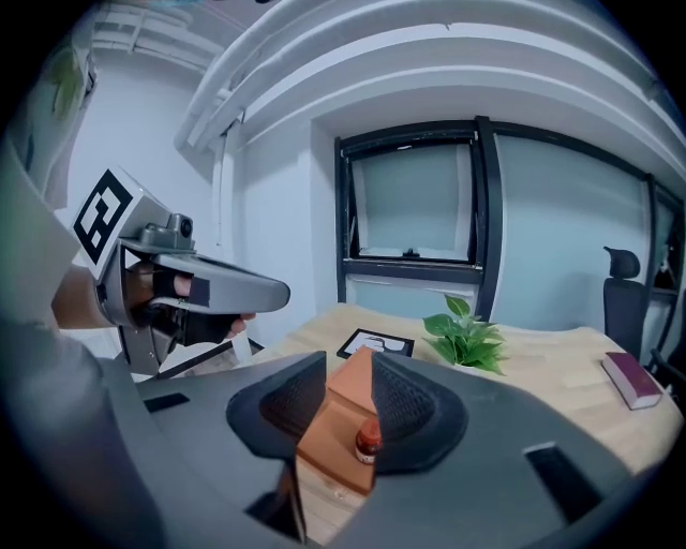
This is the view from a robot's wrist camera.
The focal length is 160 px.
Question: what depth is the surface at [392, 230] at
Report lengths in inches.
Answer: That's 44.0 in.

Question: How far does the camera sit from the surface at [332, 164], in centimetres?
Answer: I'd estimate 97.1 cm.

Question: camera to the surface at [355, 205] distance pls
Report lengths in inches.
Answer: It's roughly 44.6 in from the lens.

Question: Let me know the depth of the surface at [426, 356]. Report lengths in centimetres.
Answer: Looks like 41.2 cm.

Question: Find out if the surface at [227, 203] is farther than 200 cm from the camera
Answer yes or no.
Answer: no

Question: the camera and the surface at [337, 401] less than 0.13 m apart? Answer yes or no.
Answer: no

